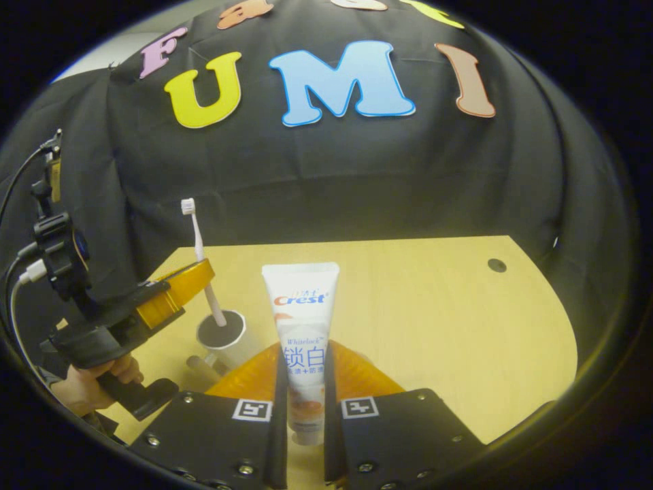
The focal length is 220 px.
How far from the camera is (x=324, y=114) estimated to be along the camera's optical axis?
49.4cm

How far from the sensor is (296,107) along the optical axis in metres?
0.495

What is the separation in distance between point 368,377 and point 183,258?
70.4cm

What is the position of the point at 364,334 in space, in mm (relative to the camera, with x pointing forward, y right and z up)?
(329, 65, -165)

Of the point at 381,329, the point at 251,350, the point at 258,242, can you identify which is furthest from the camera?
the point at 258,242

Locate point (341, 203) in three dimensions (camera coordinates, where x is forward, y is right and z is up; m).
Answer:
(0.623, 0.044, 0.135)

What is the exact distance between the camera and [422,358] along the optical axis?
0.878ft

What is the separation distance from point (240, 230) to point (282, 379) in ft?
2.310

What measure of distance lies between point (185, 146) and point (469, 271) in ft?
3.103

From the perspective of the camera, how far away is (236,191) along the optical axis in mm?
650

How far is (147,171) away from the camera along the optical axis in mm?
604

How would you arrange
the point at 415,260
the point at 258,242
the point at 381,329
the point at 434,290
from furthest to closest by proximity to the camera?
the point at 258,242 > the point at 415,260 > the point at 434,290 > the point at 381,329

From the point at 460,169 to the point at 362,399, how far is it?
64.1cm

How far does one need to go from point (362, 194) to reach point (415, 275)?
0.292 metres

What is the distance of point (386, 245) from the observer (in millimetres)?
570

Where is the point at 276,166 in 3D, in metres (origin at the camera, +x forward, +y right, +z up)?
(0.597, -0.142, 0.265)

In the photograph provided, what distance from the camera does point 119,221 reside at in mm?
624

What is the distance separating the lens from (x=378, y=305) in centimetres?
38.5

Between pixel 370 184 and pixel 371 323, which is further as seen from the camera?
pixel 370 184

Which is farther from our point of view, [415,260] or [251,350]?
[415,260]

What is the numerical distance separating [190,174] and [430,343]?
0.861 metres

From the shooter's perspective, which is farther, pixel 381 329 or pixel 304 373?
pixel 381 329

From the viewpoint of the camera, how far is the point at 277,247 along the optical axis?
0.615 m
